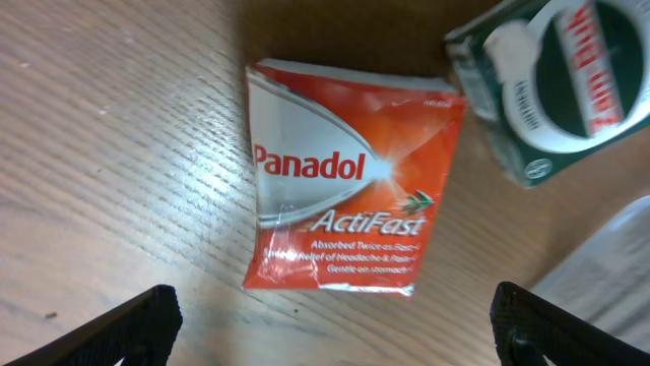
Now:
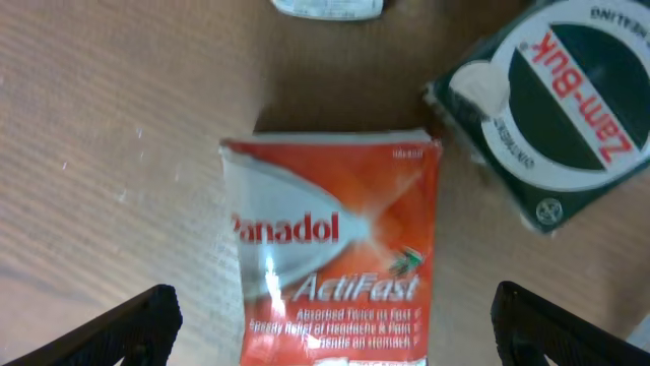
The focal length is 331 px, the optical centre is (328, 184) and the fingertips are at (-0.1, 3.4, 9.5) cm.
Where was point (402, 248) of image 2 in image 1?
[416, 191]
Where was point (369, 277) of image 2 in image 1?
[382, 214]
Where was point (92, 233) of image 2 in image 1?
[66, 148]
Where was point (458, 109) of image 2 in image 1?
[487, 65]
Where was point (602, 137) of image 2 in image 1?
[598, 110]
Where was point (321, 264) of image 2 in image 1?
[342, 200]
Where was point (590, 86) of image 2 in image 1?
[605, 62]
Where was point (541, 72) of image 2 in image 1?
[569, 42]
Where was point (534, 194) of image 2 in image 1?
[531, 153]
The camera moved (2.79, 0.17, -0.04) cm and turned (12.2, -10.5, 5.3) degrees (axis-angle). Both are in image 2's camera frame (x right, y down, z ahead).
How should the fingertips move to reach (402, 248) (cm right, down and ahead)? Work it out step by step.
Same point in image 1: (416, 191)
Lens distortion: small
With the camera's turn undone = (416, 191) rotated by (-12.2, 10.5, -5.3) degrees = (492, 254)
Disparity in x = 492 − 402 = 90 px
Pixels from centre = 492 − 328 = 164 px
Depth = (focal length × move right − pixels from centre × move ahead) ÷ disparity = (331 × 2.79 − 164 × (-0.04)) ÷ 90 = (923.49 − (-6.56)) ÷ 90 = 930.05 ÷ 90 = 10.3 cm
Right of the camera = (x − centre x) × depth ÷ focal length = (402 − 328) × 10.3 ÷ 331 = 2.3 cm
Down from the camera = (y − centre y) × depth ÷ focal length = (248 − 184) × 10.3 ÷ 331 = 2.0 cm
Offset = (right, down, depth) − fingertips = (2.3, 2.0, 10.3) − (-0.1, 3.4, 9.5) = (2.4, -1.4, 0.8) cm
Between the fingers? maybe
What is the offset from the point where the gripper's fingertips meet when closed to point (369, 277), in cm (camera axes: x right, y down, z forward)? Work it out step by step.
Same point in image 1: (382, 214)
Lens distortion: small
With the camera's turn undone = (382, 214) rotated by (-12.2, 10.5, -5.3) degrees = (457, 282)
Disparity in x = 457 − 369 = 88 px
Pixels from centre = 457 − 328 = 129 px
Depth = (focal length × move right − pixels from centre × move ahead) ÷ disparity = (331 × 2.79 − 129 × (-0.04)) ÷ 88 = (923.49 − (-5.16)) ÷ 88 = 928.65 ÷ 88 = 10.6 cm
Right of the camera = (x − centre x) × depth ÷ focal length = (369 − 328) × 10.6 ÷ 331 = 1.3 cm
Down from the camera = (y − centre y) × depth ÷ focal length = (277 − 184) × 10.6 ÷ 331 = 3.0 cm
Offset = (right, down, depth) − fingertips = (1.3, 3.0, 10.6) − (-0.1, 3.4, 9.5) = (1.4, -0.4, 1.1) cm
Between the fingers? maybe
